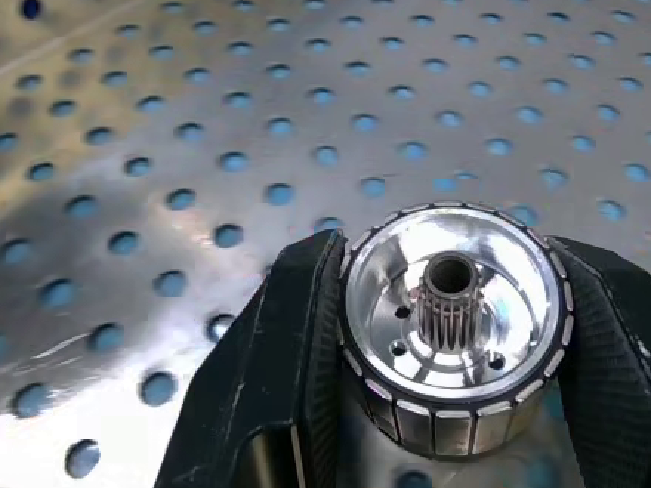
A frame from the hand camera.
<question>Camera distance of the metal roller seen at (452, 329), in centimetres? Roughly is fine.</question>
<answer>8</answer>
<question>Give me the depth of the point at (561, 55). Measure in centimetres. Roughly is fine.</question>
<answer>16</answer>
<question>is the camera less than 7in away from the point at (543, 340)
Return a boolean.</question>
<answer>True</answer>
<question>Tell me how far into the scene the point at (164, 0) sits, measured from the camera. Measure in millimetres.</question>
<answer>173</answer>
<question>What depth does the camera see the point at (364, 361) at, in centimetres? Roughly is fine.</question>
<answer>8</answer>
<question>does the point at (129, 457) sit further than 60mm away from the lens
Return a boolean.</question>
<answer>True</answer>
